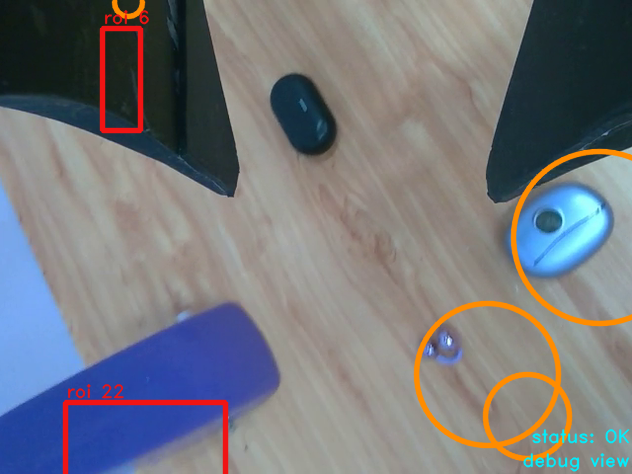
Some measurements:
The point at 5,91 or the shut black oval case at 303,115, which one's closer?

the point at 5,91

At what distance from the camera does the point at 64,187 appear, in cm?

about 46.5 cm

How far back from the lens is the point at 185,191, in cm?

about 39.4 cm

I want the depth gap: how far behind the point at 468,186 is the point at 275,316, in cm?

about 7.1 cm

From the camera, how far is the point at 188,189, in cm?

about 39.2 cm

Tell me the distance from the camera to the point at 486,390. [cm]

about 28.2 cm

